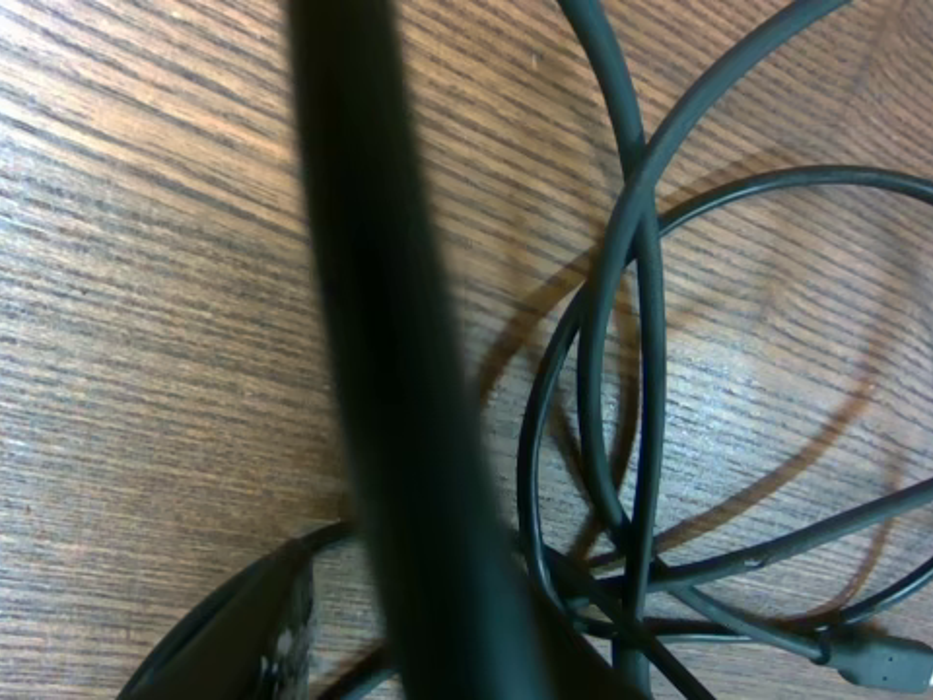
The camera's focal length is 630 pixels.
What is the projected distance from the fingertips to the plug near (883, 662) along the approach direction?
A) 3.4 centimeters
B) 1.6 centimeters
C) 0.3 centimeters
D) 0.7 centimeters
A
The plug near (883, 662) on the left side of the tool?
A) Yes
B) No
B
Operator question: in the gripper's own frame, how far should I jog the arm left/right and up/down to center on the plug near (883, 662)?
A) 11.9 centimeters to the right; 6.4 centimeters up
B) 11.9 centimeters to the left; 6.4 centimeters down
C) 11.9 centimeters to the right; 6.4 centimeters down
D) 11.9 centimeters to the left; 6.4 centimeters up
C
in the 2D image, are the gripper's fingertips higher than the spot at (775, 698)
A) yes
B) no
A
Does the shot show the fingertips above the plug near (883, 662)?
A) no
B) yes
B
